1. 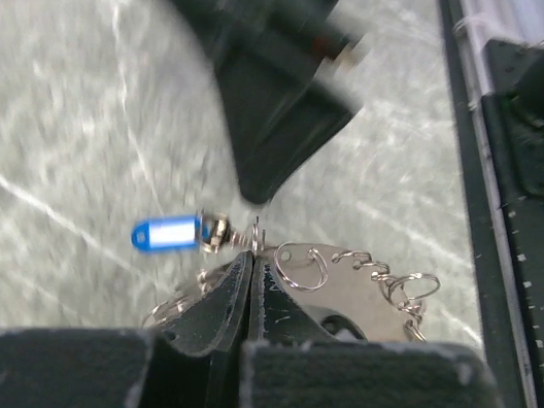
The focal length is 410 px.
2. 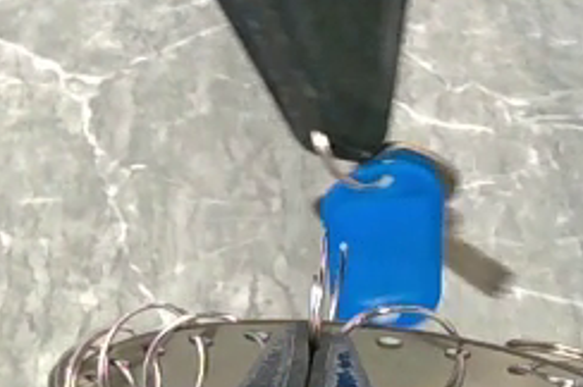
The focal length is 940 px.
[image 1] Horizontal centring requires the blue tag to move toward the right.
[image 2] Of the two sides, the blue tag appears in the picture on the right.
